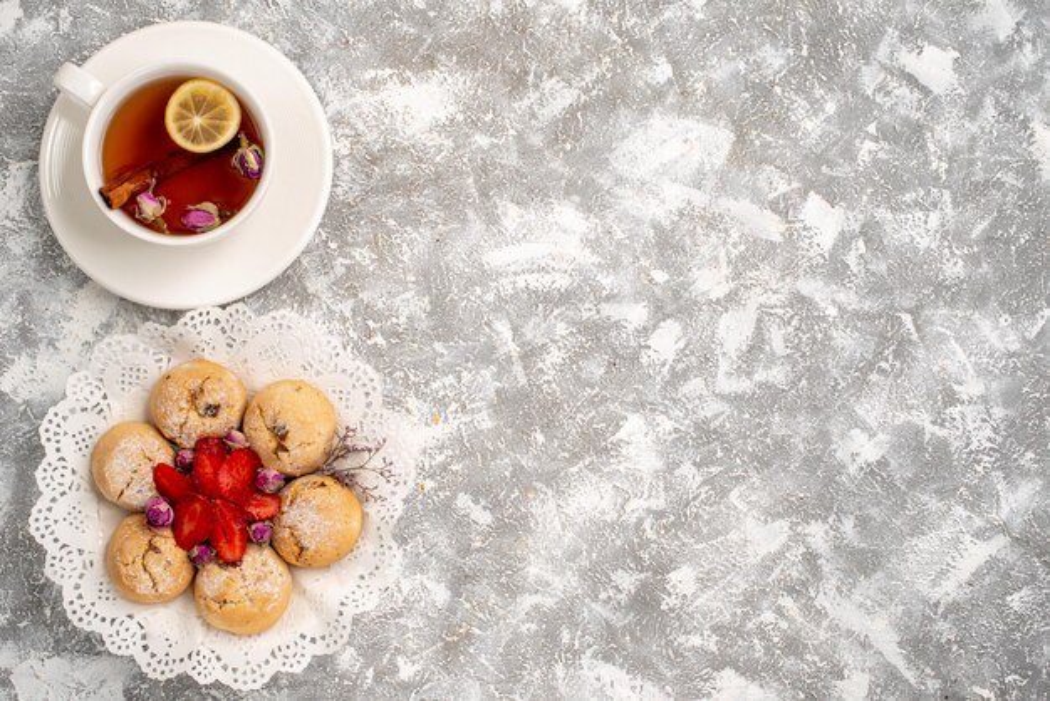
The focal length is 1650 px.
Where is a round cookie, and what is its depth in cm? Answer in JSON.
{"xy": [197, 401], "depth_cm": 87.0}
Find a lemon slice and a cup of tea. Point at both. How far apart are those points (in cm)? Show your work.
Lemon slice: at (202, 116), depth ≈ 85.0 cm
Cup of tea: at (173, 150), depth ≈ 85.8 cm
Gap across the image ≈ 2.3 cm
Depth gap = 85.8 − 85.0 = 0.8 cm
Total distance = √(gap across the image² + depth gap²) = √(2.3² + 0.8²) = 2.4 cm
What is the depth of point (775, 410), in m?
0.95
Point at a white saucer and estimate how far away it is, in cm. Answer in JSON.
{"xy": [245, 244], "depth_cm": 87.5}
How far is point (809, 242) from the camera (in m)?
0.95
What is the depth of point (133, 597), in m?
0.86
